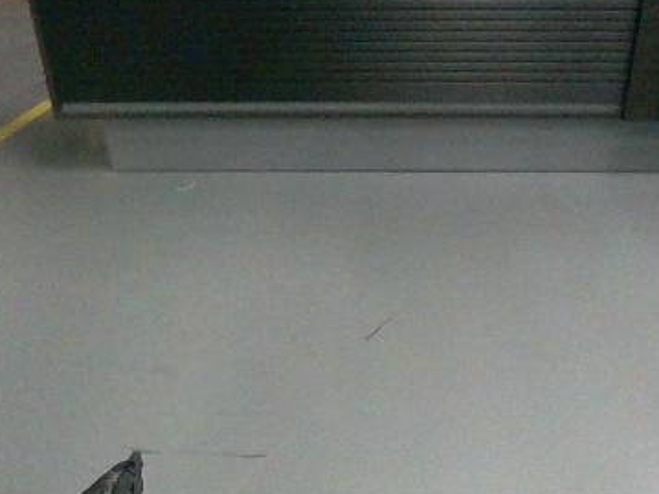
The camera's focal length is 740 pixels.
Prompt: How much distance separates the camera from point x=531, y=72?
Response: About 1.71m from the camera.

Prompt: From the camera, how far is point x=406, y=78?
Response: It's about 1.76m away.

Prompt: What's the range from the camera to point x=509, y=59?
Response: Point x=509, y=59 sits about 1.71m away.

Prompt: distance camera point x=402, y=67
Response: Close to 1.75m.

